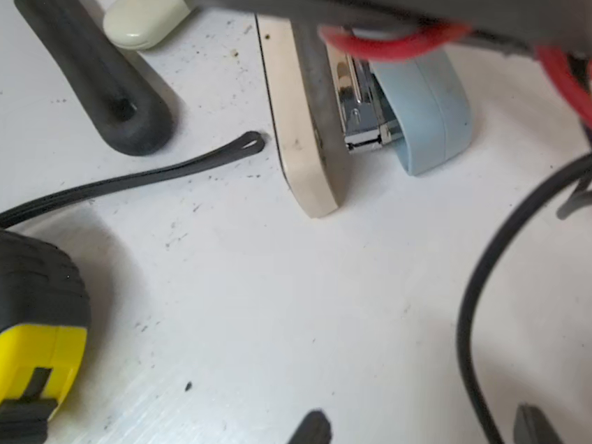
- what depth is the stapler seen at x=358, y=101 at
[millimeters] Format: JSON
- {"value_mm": 163}
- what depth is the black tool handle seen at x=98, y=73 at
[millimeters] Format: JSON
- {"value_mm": 218}
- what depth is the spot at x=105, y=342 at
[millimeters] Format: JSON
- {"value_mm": 193}
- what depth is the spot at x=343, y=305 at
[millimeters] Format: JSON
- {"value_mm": 169}
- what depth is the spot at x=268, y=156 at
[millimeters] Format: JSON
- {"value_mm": 198}
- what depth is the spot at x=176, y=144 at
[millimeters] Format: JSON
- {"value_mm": 214}
